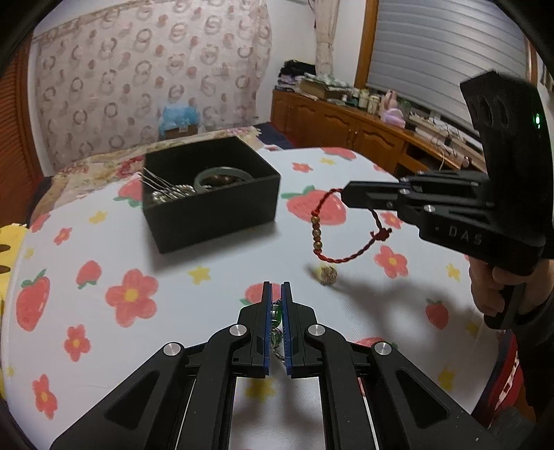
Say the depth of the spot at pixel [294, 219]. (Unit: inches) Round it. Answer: 9
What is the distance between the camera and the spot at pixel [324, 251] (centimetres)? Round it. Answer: 21
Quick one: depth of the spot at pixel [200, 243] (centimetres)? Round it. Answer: 20
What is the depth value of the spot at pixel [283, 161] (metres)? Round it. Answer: 0.35
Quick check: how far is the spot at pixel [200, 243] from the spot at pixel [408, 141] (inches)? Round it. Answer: 50
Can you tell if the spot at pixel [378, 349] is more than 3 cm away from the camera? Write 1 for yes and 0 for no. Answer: 1
